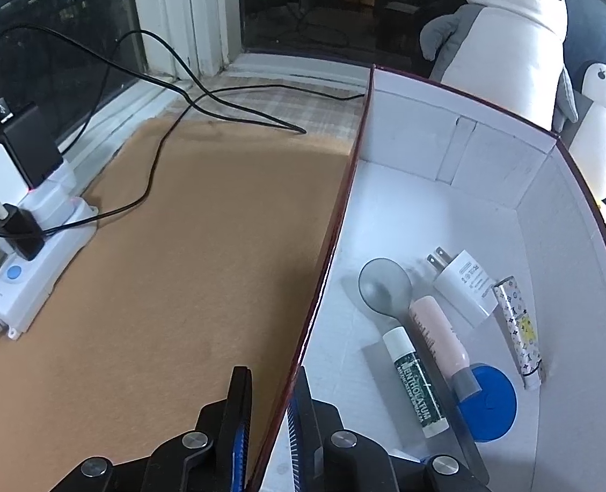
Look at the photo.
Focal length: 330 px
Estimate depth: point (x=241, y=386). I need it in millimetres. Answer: 94 millimetres
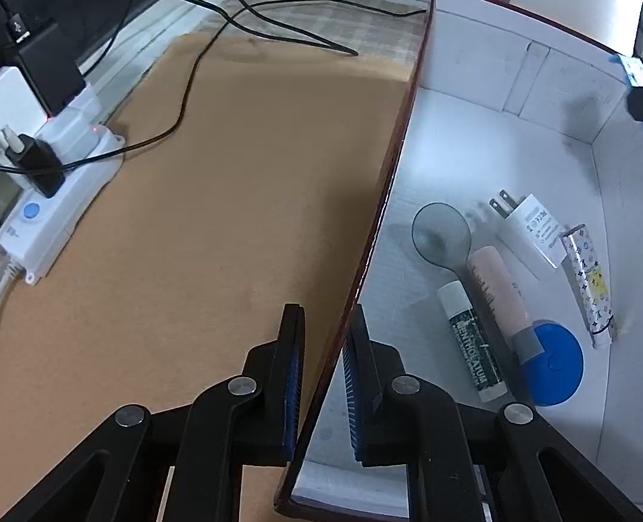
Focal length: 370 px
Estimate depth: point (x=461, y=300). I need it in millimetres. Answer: 195 millimetres
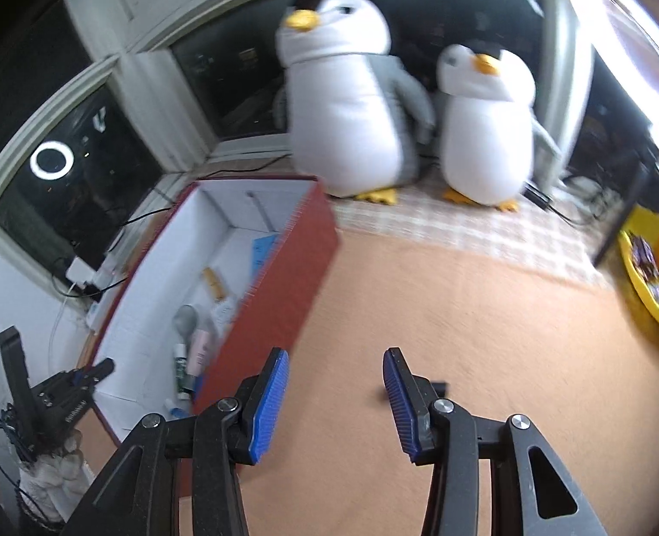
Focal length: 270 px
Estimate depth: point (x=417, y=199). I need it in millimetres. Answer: 337 millimetres
